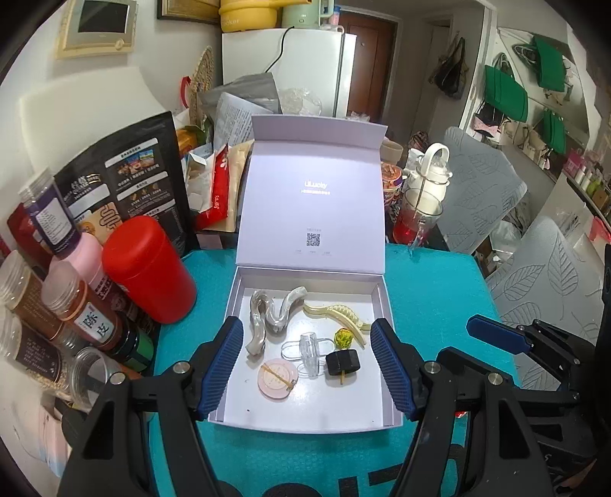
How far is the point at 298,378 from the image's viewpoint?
0.950ft

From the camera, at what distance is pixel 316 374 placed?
0.294 meters

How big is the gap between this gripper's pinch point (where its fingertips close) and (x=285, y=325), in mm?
221

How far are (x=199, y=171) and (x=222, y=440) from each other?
425 millimetres

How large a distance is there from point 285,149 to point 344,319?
0.292m

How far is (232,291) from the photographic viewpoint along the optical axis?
0.315 m

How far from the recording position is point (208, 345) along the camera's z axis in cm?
8.9

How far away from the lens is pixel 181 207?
343mm

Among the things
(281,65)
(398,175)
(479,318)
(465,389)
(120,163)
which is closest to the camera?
(465,389)

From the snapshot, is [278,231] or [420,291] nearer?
[278,231]

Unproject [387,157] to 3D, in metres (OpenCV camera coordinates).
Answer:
(0.272, -0.333, 0.687)

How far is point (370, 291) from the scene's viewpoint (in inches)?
14.65

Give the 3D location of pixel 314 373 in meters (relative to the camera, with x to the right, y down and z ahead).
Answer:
(0.014, 0.157, 0.294)

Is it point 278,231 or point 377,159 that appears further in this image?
point 377,159

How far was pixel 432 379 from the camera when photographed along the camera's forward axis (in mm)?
66

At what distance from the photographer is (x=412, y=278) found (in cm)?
40.3

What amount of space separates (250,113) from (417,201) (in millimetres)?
393

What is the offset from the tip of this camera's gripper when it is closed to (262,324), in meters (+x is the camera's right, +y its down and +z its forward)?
(-0.056, 0.054, 0.173)

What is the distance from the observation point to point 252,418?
0.246 metres

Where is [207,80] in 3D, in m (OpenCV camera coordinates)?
(-0.269, -0.492, 0.469)

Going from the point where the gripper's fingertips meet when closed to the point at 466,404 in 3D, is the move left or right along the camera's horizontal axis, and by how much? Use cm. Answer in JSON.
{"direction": "right", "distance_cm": 5.9}

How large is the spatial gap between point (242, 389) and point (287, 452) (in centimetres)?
10.6

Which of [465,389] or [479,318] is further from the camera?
[479,318]

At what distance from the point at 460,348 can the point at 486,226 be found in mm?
446

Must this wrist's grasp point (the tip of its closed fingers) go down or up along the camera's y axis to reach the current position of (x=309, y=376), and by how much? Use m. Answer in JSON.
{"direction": "down", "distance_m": 0.126}

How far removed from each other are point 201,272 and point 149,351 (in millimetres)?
168

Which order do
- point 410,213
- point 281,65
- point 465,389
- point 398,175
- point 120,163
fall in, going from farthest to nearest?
point 281,65
point 398,175
point 410,213
point 120,163
point 465,389
